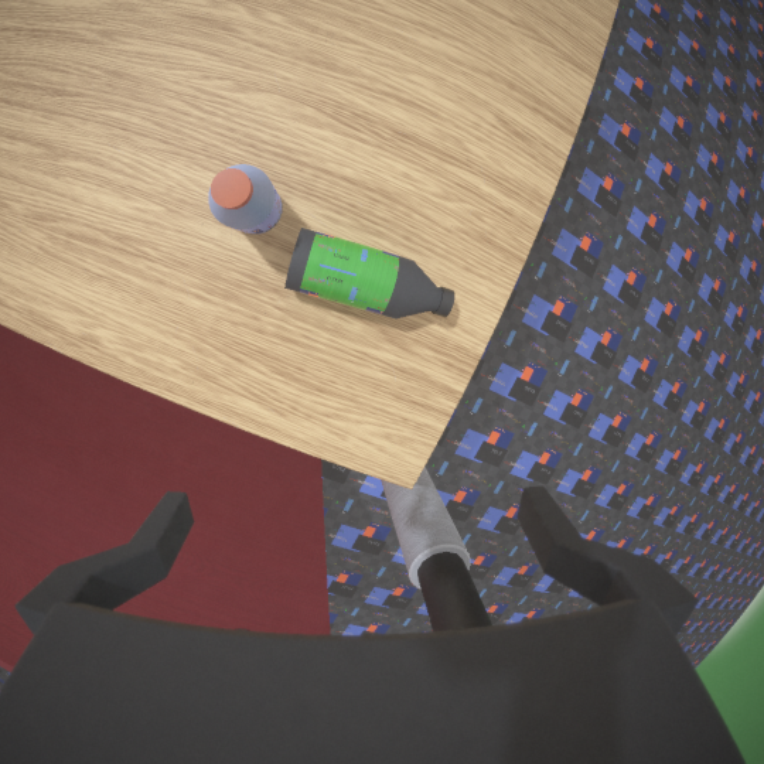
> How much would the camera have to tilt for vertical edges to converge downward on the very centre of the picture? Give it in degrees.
19 deg.
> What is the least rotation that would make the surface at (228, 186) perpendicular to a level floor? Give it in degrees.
90 deg.
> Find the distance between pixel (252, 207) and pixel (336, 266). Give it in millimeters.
100 millimetres.
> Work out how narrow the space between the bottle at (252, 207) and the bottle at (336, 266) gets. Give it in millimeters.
27 millimetres.
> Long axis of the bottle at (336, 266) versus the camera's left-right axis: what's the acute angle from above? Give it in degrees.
18 deg.
